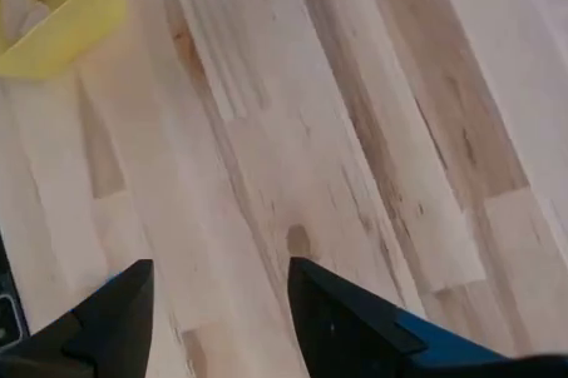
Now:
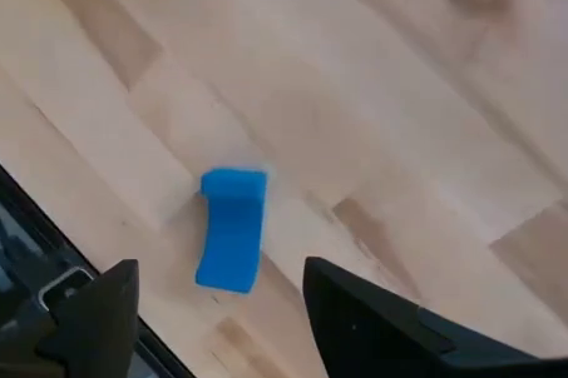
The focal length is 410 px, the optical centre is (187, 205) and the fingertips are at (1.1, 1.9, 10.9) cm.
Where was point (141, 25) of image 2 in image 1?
[119, 165]
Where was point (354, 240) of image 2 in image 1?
[187, 359]
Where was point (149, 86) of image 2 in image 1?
[107, 205]
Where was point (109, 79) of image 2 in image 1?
[85, 186]
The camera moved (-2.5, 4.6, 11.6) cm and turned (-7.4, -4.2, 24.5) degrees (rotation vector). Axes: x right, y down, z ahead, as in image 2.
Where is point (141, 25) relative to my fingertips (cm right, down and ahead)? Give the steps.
In image 1: (119, 165)
Lens distortion: small
Corrected for the turn = (119, 165) rotated by (7.4, 4.2, -24.5) degrees = (126, 139)
Parallax in y = 139 − 25 = 114 px
Pixels from centre = 139 − 205 = -66 px
Depth = (focal length × move down − pixels from centre × move ahead) / parallax = (410 × 4.6 − (-66) × 11.6) / 114 = (1886 − (-765.6)) / 114 = 2651.6 / 114 = 23.3 cm
Right of the camera = (x − centre x) × depth / focal length = (141 − 187) × 23.3 / 410 = -2.6 cm
Down from the camera = (y − centre y) × depth / focal length = (25 − 205) × 23.3 / 410 = -10.2 cm
From the fingertips = (right, down, depth) − fingertips = (-2.6, -10.2, 23.3) − (1.1, 1.9, 10.9) = (-3.7, -12.1, 12.4) cm
Would the fingertips close on that exact spot? no
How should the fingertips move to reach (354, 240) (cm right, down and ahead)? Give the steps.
In image 1: (187, 359)
Lens distortion: small
Corrected for the turn = (187, 359) rotated by (7.4, 4.2, -24.5) degrees = (267, 284)
Parallax in x = 267 − 354 = -87 px
Pixels from centre = 267 − 187 = 80 px
Depth = (focal length × move right − pixels from centre × move ahead) / parallax = (410 × (-2.5) − 80 × 11.6) / (-87) = (-1025 − 928) / (-87) = -1953 / (-87) = 22.4 cm
Right of the camera = (x − centre x) × depth / focal length = (354 − 187) × 22.4 / 410 = 9.1 cm
Down from the camera = (y − centre y) × depth / focal length = (240 − 205) × 22.4 / 410 = 1.9 cm
From the fingertips = (right, down, depth) − fingertips = (9.1, 1.9, 22.4) − (1.1, 1.9, 10.9) = (8.0, 0.0, 11.5) cm
Would the fingertips close on that exact spot? no
